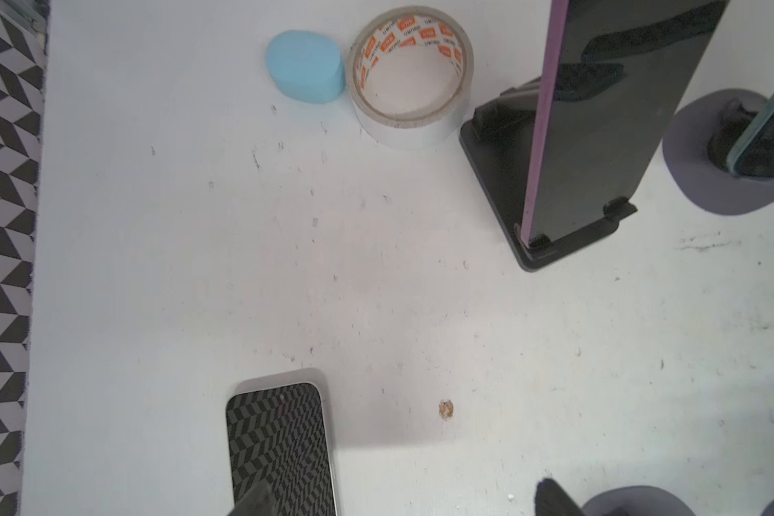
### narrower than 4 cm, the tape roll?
nope

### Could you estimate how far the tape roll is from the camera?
27.8 cm

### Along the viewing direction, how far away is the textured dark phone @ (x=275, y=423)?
23.9 cm

